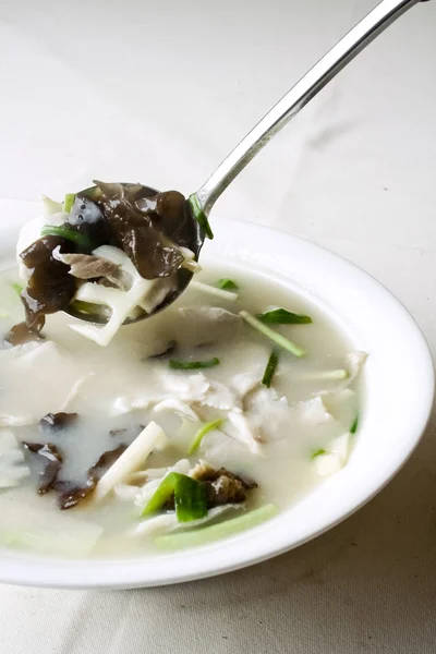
Query: From where the camera stands, is the spoon bowl at column 169, row 299 or the surface at column 21, row 534 closer?
Result: the surface at column 21, row 534
Query: The food on spoon — depth in centimetres?
Result: about 55.1 cm
Query: Camera distance of the chopped green onion at column 217, row 530 in centimetres?
Result: about 46.5 cm
Query: What's the z-distance of the surface at column 169, row 408 from the camera in centimetres?
Result: about 53.3 cm
Query: From where this photo was taken, how far away is the surface at column 36, row 509 in centimetres?
Result: about 48.6 cm
